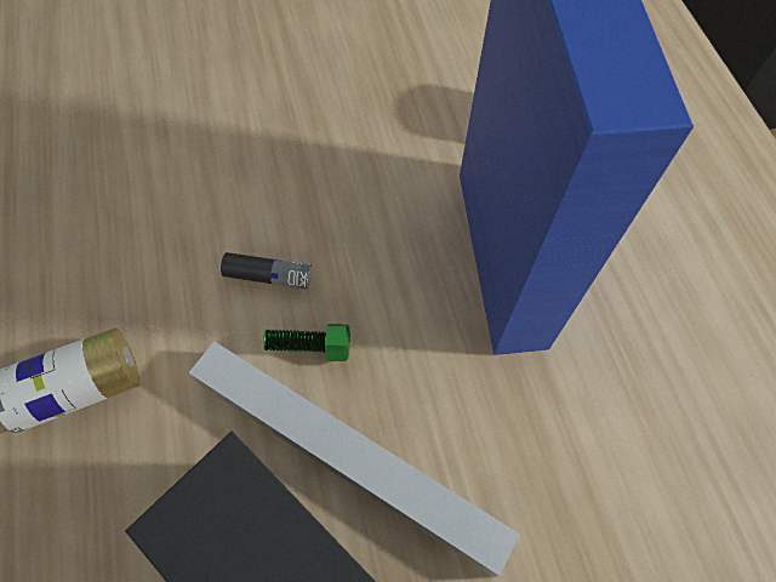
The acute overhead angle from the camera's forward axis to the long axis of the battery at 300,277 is 82 deg.
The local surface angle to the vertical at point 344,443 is 90 deg.
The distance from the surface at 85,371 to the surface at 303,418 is 10.9 cm.
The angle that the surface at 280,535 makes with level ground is 0 deg.
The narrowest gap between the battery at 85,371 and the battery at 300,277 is 6.1 cm.
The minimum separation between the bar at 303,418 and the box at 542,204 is 7.8 cm.
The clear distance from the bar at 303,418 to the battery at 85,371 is 2.8 cm.
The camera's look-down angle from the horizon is 63 deg.
